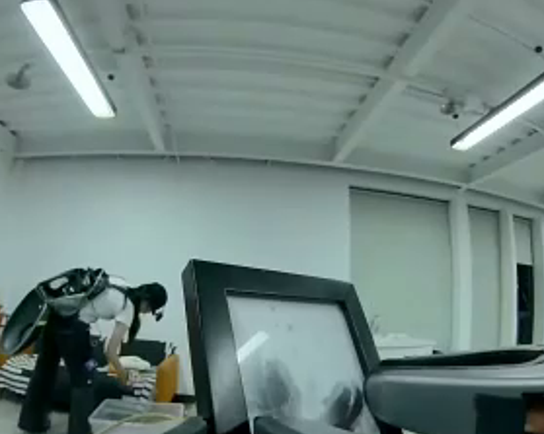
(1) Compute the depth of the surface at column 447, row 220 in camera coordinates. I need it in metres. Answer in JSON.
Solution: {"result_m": 3.64}
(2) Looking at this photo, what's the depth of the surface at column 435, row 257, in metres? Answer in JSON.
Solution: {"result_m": 3.45}
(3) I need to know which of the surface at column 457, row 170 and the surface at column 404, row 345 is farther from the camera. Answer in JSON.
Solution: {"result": "surface at column 457, row 170"}
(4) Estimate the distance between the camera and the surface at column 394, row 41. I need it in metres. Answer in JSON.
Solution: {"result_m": 1.86}
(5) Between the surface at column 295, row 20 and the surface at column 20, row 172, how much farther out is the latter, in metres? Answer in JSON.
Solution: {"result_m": 1.00}
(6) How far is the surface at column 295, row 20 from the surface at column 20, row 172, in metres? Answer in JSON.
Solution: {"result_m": 3.25}
